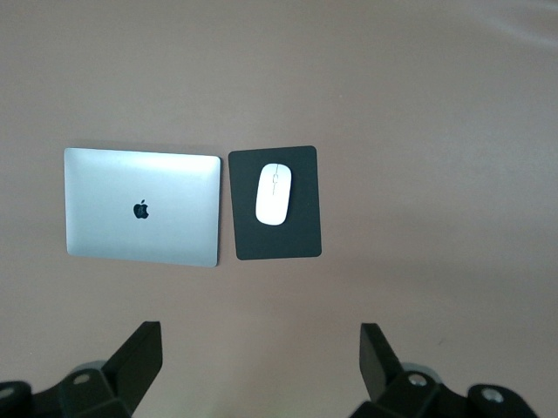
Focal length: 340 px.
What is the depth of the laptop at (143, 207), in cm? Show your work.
True size ~ 30.3 cm
Opposite edges: (66, 202), (218, 212)
Size in pixels = sqrt((218 - 66)**2 + (212 - 202)**2) = 152 px
Depth = focal length * true size / size in pixels = 340 * 30.3 / 152 = 67.8 cm
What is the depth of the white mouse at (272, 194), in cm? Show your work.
True size ~ 11.3 cm
Opposite edges: (269, 225), (277, 163)
Size in pixels = sqrt((277 - 269)**2 + (225 - 163)**2) = 63 px
Depth = focal length * true size / size in pixels = 340 * 11.3 / 63 = 61.0 cm
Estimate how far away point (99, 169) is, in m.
0.639
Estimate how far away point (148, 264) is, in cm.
66.5
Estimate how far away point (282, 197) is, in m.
0.613
